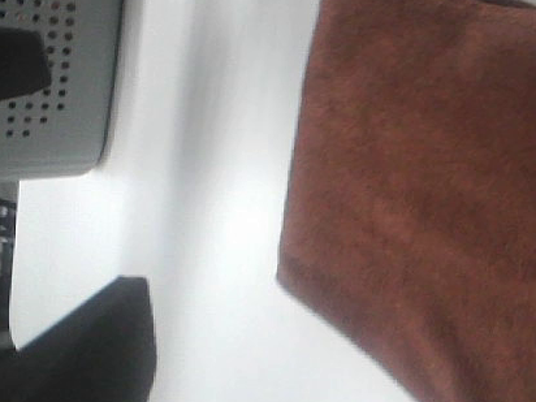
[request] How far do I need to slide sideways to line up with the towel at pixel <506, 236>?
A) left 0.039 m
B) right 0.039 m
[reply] B) right 0.039 m
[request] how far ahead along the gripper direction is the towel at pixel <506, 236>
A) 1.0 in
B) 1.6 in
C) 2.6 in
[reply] B) 1.6 in
